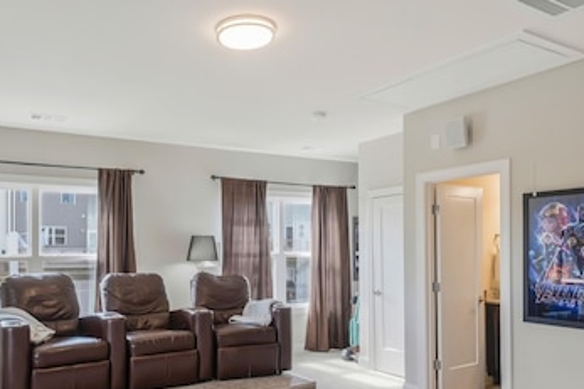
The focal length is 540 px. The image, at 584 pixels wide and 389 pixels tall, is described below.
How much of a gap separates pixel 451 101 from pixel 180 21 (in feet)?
8.26

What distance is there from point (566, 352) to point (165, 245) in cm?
395

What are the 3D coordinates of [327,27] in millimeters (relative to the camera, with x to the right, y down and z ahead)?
(179, -925, 3228)

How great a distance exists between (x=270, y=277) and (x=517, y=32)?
4.08 metres

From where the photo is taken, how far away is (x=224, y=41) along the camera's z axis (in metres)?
3.18

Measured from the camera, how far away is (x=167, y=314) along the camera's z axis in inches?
180

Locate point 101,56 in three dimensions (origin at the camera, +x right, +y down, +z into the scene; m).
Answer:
(-1.24, -0.89, 3.48)

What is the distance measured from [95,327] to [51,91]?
1868 millimetres

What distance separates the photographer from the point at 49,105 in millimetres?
4479

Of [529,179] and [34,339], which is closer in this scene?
[34,339]

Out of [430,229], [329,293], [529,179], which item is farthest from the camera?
[329,293]

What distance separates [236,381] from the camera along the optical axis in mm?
4135

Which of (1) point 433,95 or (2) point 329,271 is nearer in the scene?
(1) point 433,95

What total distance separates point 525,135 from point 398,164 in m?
1.79

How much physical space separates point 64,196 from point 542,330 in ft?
14.8

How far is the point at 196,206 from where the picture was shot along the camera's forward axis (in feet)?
20.7

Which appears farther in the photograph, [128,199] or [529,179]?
[128,199]

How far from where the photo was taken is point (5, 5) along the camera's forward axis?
2730 millimetres

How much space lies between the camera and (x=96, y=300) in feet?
17.5

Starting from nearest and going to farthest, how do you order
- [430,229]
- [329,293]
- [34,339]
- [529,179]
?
[34,339]
[529,179]
[430,229]
[329,293]

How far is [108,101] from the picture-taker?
4456mm

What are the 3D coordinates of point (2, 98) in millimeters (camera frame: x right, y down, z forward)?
(-2350, -783, 4227)

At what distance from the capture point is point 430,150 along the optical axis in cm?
486
